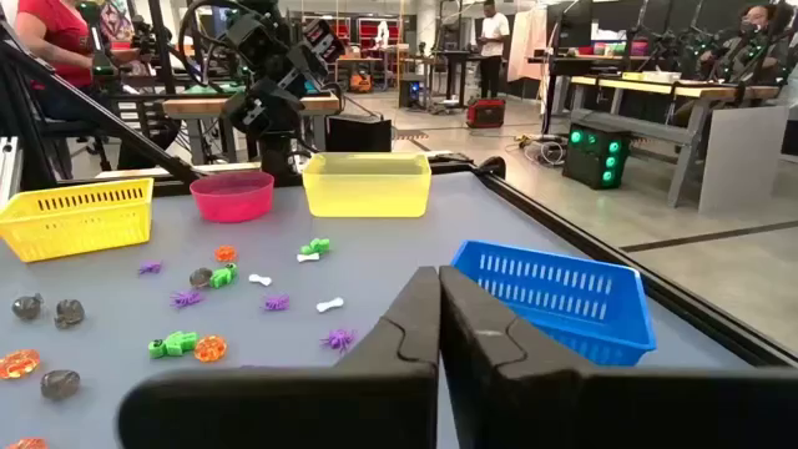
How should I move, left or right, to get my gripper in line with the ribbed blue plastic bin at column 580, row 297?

Right.

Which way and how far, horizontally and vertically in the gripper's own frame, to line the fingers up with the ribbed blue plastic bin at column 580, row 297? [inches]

6.1 inches right, then 5.2 inches down.

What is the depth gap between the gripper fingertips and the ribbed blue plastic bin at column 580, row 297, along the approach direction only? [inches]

8.8 inches.

